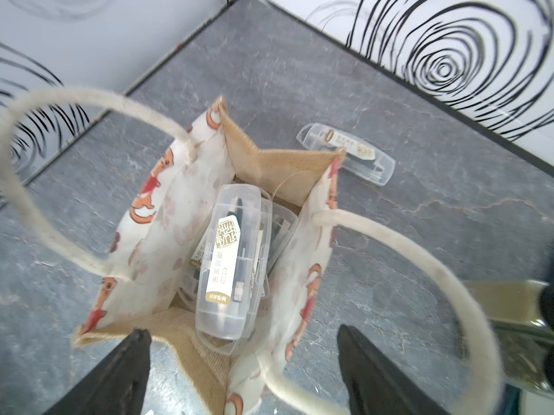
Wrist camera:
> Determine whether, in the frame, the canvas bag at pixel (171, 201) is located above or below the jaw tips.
In the frame, the canvas bag at pixel (171, 201) is above the jaw tips.
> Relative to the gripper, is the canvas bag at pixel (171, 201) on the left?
Yes.
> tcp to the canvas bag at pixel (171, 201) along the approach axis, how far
Still 14.8 cm.
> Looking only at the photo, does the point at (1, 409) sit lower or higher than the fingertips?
The point at (1, 409) is lower in the photo.
